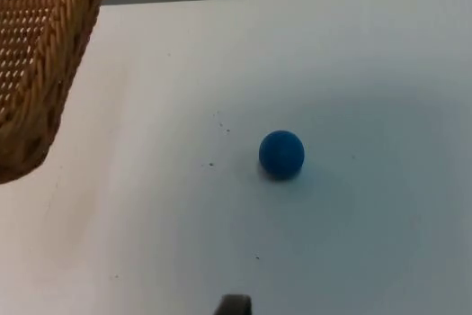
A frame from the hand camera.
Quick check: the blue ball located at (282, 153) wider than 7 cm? no
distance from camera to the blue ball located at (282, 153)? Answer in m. 0.463 m, roughly.
